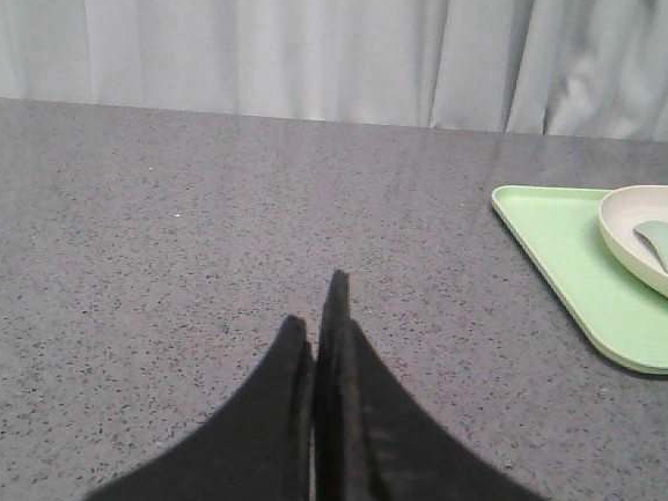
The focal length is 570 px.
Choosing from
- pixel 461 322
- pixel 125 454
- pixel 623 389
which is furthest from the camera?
pixel 461 322

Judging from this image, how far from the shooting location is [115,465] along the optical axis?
0.29m

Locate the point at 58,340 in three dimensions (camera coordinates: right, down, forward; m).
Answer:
(-0.175, 0.057, 0.364)

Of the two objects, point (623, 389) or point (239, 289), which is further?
point (239, 289)

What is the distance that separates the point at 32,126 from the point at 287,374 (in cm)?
67.6

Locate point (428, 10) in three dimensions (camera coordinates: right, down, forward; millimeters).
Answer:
(120, -303, 714)

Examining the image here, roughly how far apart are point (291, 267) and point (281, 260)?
0.01 m

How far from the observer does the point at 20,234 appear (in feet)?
1.51

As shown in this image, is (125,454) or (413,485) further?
(125,454)

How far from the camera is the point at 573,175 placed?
687 mm

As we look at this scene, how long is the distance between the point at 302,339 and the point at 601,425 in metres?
0.30

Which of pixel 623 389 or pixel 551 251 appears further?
pixel 551 251

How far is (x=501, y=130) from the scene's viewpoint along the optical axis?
0.81m

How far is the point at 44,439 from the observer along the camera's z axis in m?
0.30

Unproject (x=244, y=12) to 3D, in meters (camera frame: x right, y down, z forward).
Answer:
(-0.111, -0.298, 0.700)

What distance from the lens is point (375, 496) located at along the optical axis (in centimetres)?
6.7

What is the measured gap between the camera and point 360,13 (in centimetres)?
70.7

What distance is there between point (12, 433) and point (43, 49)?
0.56 m

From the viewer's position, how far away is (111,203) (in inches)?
20.50

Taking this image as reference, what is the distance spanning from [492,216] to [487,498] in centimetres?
52.7

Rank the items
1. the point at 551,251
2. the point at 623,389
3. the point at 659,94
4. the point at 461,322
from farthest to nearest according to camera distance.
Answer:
1. the point at 659,94
2. the point at 551,251
3. the point at 461,322
4. the point at 623,389

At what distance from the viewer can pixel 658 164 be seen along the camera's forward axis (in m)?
0.75

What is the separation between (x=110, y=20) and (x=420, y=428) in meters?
0.73
